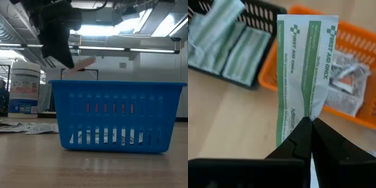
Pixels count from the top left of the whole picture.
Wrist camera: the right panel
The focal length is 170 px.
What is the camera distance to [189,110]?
0.760ft

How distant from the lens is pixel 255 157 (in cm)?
22.1

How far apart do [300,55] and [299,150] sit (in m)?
0.054

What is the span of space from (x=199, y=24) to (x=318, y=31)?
0.192 metres

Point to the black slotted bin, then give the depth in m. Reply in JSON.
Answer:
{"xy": [257, 20], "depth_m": 0.238}

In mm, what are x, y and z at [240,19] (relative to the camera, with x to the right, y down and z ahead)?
(-59, -107, 245)

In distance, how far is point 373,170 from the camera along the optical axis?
0.109 ft

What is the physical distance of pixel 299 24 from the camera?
3.54 inches

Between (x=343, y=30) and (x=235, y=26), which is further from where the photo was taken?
(x=235, y=26)

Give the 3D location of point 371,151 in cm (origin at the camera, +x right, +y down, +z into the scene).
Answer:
(12.5, 8.0, 22.7)

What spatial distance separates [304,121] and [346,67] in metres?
0.161

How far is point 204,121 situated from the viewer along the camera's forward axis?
229mm

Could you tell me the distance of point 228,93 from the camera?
0.781ft

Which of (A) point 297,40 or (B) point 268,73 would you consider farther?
(B) point 268,73

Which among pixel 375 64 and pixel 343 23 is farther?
pixel 375 64

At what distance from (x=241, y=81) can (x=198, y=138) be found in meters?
0.094

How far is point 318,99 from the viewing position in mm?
101

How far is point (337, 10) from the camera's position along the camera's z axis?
0.899ft
